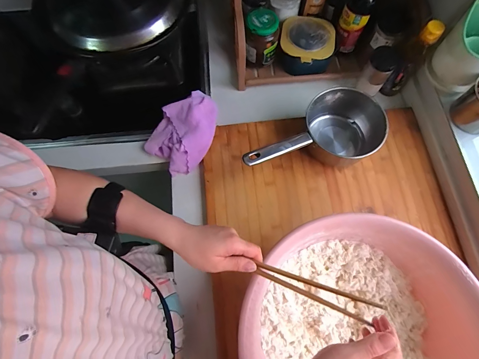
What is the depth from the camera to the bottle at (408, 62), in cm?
57.7
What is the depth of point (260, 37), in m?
0.56
